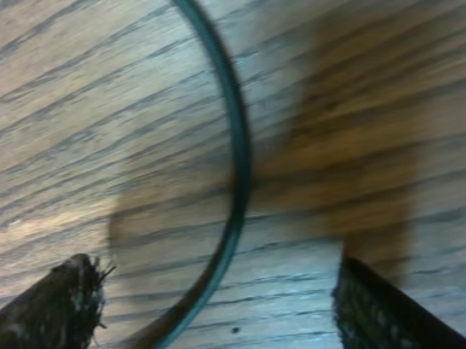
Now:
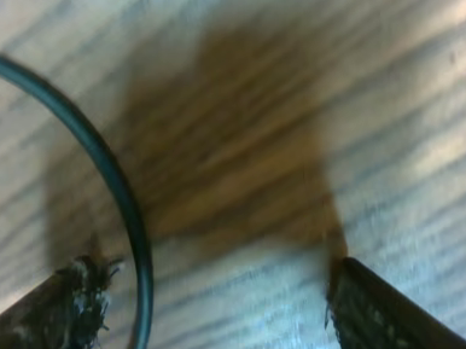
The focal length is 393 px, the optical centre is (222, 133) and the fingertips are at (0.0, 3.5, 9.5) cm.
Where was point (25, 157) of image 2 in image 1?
[151, 68]
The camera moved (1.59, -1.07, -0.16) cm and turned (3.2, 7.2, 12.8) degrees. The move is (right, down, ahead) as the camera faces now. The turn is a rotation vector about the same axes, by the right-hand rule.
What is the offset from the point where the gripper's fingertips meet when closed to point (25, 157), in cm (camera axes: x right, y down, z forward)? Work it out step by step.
In image 1: (151, 68)
Lens distortion: small
With the camera's turn undone = (151, 68) rotated by (-3.2, -7.2, -12.8) degrees = (89, 112)
Shift in x = 89 − 25 = 64 px
Pixels from centre = 89 − 222 = -133 px
Depth = (focal length × move right − pixels from centre × move ahead) ÷ shift = (393 × 1.59 − (-133) × (-0.16)) ÷ 64 = (624.87 − 21.28) ÷ 64 = 603.59 ÷ 64 = 9.4 cm
Right of the camera = (x − centre x) × depth ÷ focal length = (25 − 222) × 9.4 ÷ 393 = -4.7 cm
Down from the camera = (y − centre y) × depth ÷ focal length = (157 − 133) × 9.4 ÷ 393 = 0.6 cm
Offset = (right, down, depth) − fingertips = (-4.7, 0.6, 9.4) − (0.0, 3.5, 9.5) = (-4.7, -2.9, -0.1) cm
Between the fingers? no
